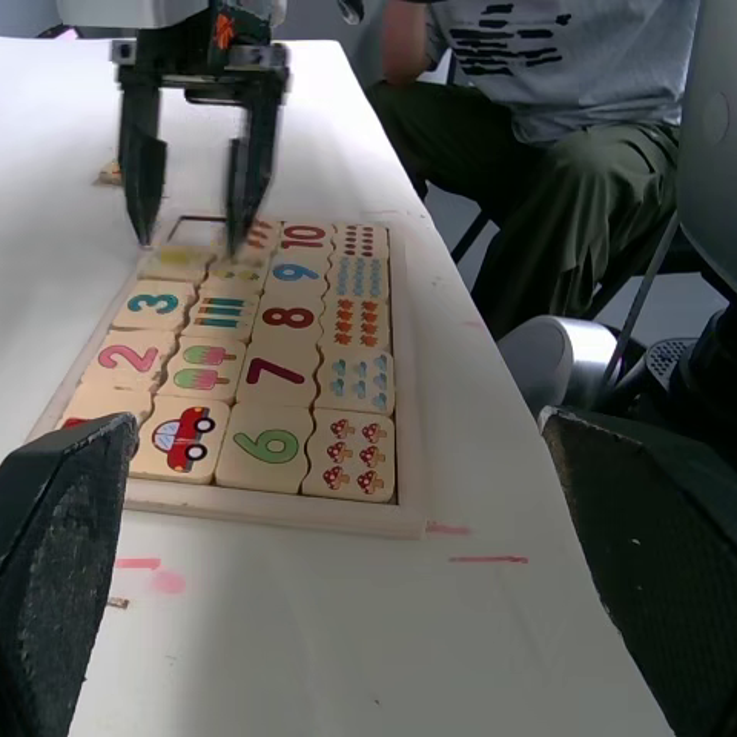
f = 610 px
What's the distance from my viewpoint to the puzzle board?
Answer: 226 mm.
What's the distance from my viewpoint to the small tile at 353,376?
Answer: 226 mm.
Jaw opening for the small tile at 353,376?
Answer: 28 mm.
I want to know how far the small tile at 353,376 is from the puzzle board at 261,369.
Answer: 34 mm.
